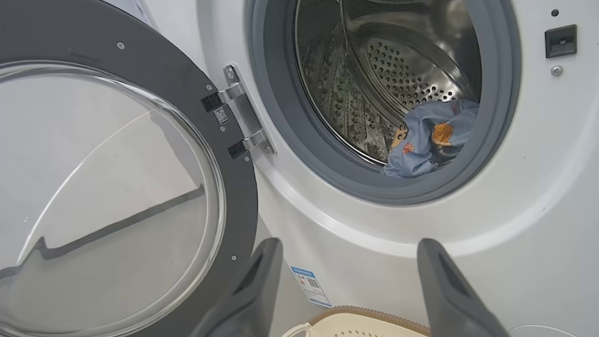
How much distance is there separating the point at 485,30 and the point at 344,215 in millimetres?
306

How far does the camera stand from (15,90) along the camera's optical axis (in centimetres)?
36.2

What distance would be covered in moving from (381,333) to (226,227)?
268 millimetres

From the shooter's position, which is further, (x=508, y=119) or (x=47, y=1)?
(x=47, y=1)

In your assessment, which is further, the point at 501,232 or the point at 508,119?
the point at 501,232

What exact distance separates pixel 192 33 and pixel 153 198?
0.701ft

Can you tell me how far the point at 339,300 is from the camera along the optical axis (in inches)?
23.70

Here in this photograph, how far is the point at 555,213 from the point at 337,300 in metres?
0.422

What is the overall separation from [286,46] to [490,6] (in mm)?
257

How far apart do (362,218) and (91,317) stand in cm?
33.9

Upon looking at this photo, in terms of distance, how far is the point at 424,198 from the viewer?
38.6 cm

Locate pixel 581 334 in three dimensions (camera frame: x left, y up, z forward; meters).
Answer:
(-0.295, -0.173, 0.305)

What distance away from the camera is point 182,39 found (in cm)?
47.2

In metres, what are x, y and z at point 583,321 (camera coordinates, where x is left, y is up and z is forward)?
(-0.288, -0.155, 0.297)

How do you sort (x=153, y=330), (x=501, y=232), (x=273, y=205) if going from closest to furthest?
(x=501, y=232), (x=153, y=330), (x=273, y=205)

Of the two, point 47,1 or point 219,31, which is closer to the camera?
point 47,1

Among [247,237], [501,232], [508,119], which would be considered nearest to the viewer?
[508,119]

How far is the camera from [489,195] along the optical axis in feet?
1.076

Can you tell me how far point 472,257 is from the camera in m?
0.352

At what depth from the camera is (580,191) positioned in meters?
0.249

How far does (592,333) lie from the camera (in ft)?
0.972

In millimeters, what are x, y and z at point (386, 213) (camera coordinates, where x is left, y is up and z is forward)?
(-117, -60, 437)

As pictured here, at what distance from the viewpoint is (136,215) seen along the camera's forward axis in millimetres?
422
